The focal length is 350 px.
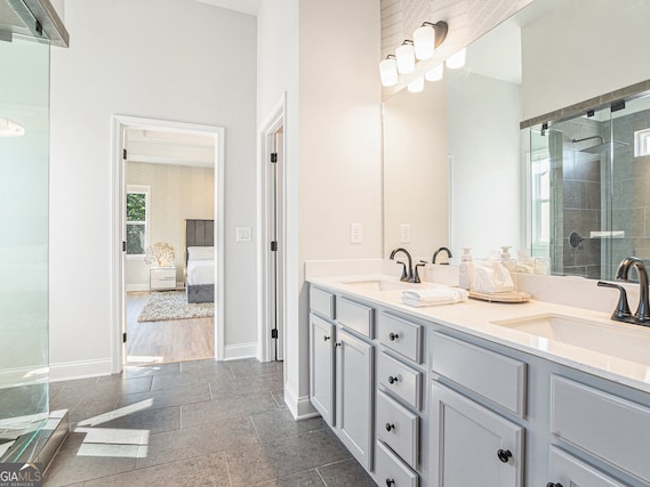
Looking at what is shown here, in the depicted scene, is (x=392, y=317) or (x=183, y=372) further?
(x=183, y=372)

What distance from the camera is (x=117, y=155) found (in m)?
3.17

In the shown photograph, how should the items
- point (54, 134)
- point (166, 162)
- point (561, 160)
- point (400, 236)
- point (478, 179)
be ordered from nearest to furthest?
point (561, 160) < point (478, 179) < point (400, 236) < point (54, 134) < point (166, 162)

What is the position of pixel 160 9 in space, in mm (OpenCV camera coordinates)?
(-1510, -2156, 3308)

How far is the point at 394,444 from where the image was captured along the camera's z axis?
142 centimetres

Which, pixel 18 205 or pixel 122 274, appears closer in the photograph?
pixel 18 205

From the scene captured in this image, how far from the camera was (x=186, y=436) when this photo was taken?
2140 millimetres

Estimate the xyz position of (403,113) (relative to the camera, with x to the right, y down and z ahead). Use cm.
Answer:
(53, -87, 236)

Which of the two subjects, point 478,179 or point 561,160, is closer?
point 561,160

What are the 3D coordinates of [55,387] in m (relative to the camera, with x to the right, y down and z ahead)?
(-2.13, 1.14, 2.87)

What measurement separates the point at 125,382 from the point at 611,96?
3.57 metres

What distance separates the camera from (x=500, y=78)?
169 centimetres

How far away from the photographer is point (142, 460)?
1920mm

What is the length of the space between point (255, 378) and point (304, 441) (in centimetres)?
108

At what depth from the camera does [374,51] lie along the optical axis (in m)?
2.50

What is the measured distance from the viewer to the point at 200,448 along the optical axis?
6.59 feet

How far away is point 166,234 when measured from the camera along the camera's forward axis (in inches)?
325

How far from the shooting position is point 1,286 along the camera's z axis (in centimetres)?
183

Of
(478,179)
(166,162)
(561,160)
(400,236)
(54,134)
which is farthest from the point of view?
(166,162)

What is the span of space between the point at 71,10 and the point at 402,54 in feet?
9.44

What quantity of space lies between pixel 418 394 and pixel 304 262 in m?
1.22

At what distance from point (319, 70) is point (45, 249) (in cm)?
202

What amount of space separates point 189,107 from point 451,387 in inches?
131
